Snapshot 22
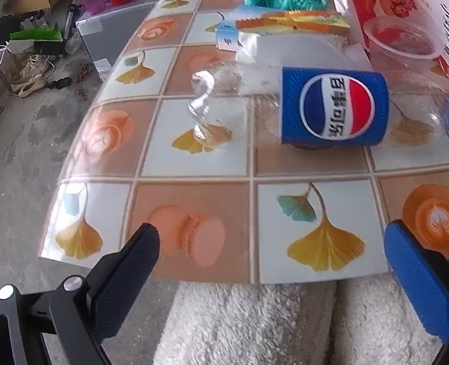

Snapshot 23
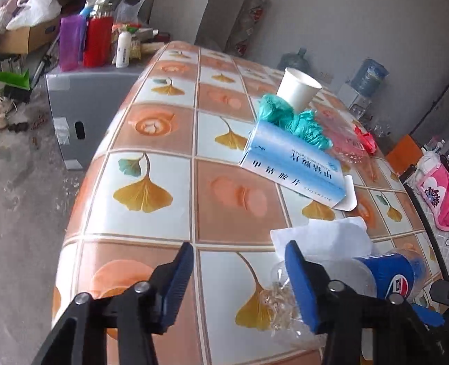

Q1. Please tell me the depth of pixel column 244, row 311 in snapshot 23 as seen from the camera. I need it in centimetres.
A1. 14

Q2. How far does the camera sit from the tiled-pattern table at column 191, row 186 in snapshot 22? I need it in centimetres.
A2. 22

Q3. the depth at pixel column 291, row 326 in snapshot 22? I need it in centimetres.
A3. 19

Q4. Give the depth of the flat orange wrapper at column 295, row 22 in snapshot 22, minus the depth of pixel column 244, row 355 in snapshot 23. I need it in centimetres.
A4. 9

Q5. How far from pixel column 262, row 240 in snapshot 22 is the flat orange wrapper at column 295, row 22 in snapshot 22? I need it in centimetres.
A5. 18

